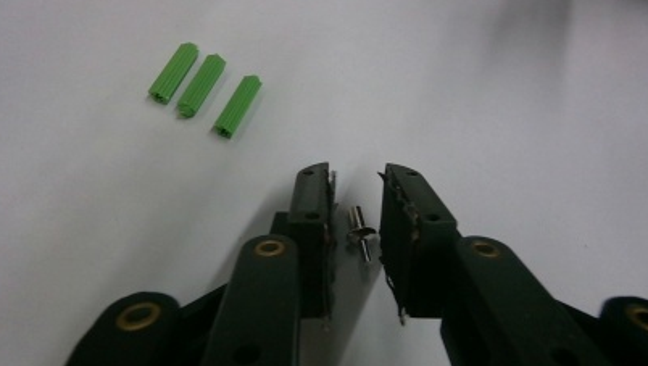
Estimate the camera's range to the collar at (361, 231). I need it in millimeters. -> about 105 millimeters
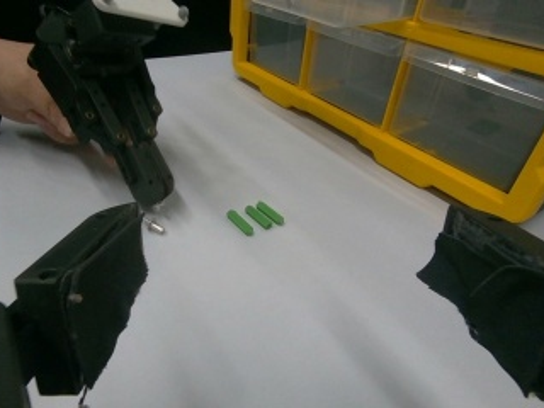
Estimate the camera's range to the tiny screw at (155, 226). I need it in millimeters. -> about 245 millimeters
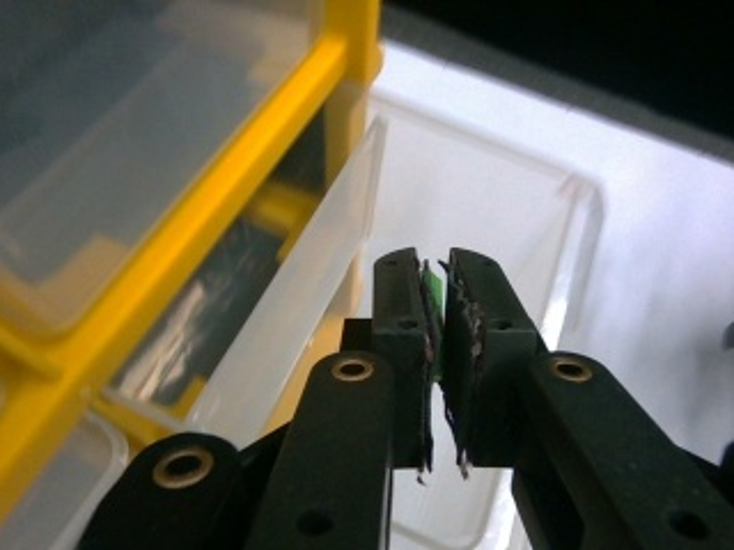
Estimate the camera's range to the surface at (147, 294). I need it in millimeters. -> about 109 millimeters
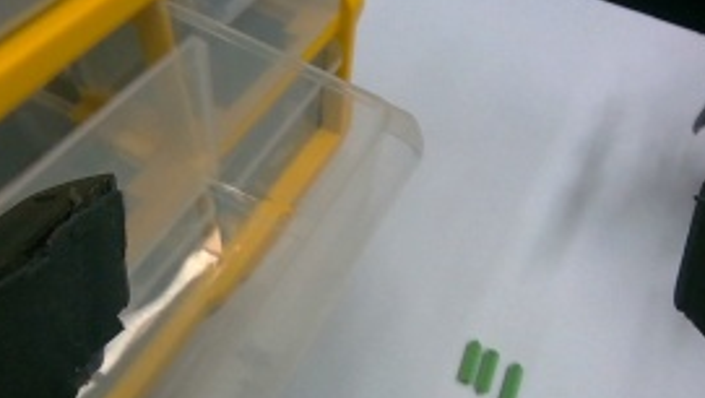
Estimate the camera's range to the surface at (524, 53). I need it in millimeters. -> about 481 millimeters
